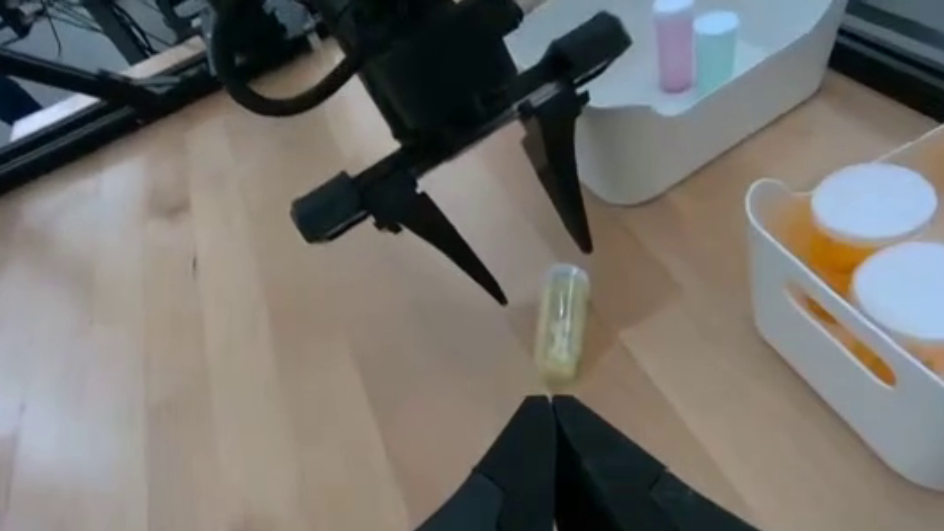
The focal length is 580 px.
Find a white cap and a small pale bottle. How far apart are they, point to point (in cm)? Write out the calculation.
White cap: at (927, 290), depth ≈ 20.9 cm
Small pale bottle: at (563, 304), depth ≈ 33.3 cm
Difference in the image plane ≈ 11.9 cm
Depth difference = 33.3 − 20.9 = 12.4 cm
Total distance = √(difference in the image plane² + depth difference²) = √(11.9² + 12.4²) = 17.2 cm
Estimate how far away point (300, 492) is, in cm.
30.9
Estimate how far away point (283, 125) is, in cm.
54.6
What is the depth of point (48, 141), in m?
0.625
